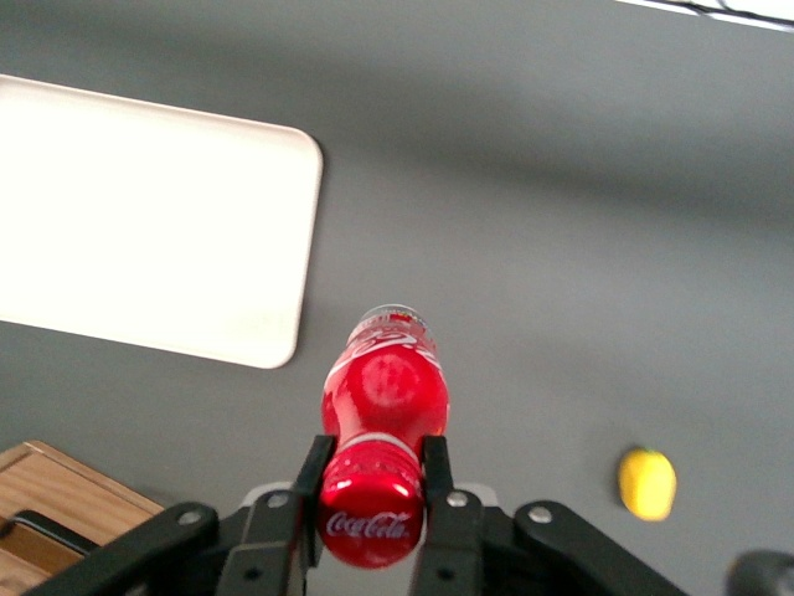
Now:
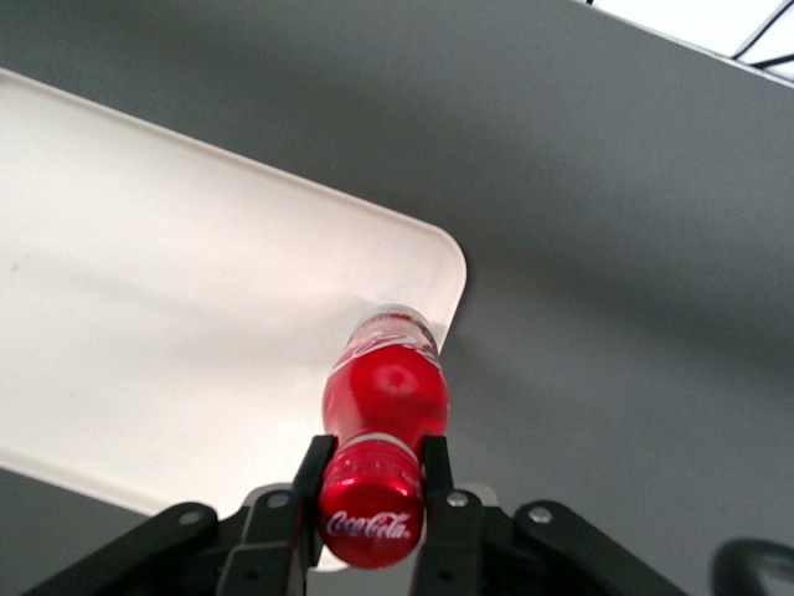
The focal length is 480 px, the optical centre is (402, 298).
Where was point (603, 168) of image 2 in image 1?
[406, 68]
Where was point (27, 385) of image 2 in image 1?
[64, 278]
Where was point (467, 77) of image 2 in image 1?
[300, 22]
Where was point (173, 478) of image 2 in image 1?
[164, 325]
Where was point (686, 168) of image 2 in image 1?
[465, 58]
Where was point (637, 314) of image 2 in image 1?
[448, 168]
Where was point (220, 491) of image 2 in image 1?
[195, 329]
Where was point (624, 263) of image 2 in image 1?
[433, 134]
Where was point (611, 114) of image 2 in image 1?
[404, 29]
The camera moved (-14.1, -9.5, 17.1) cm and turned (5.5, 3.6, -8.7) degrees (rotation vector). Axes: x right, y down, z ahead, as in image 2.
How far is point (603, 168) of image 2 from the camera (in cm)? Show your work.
Match in image 1: (406, 68)
Lens distortion: small
With the camera's turn undone = (406, 68) rotated by (-5.5, -3.6, 8.7) degrees = (406, 123)
Shift in x = 406 − 603 = -197 px
Pixels from centre = 406 − 402 = 4 px
Depth = (focal length × move right − pixels from centre × move ahead) ÷ shift = (480 × (-14.1) − 4 × 17.1) ÷ (-197) = (-6768 − 68.4) ÷ (-197) = -6836.4 ÷ (-197) = 34.7 cm
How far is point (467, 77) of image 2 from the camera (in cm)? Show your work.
Match in image 1: (300, 22)
Lens distortion: small
With the camera's turn undone = (300, 22) rotated by (-5.5, -3.6, 8.7) degrees = (312, 63)
Shift in x = 312 − 467 = -155 px
Pixels from centre = 312 − 402 = -90 px
Depth = (focal length × move right − pixels from centre × move ahead) ÷ shift = (480 × (-14.1) − (-90) × 17.1) ÷ (-155) = (-6768 − (-1539)) ÷ (-155) = -5229 ÷ (-155) = 33.7 cm
